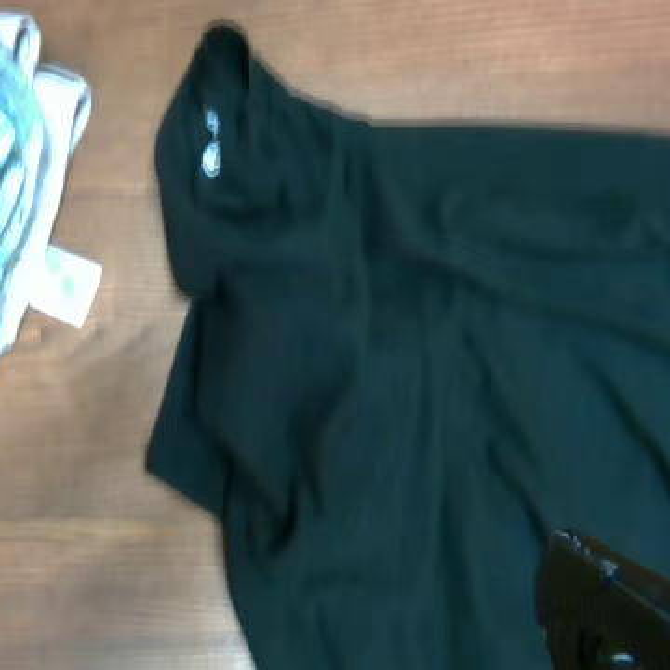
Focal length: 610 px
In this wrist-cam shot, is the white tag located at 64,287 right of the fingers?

no

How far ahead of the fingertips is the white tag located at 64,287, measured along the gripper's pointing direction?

roughly 287 mm

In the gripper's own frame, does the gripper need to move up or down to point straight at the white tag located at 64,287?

down

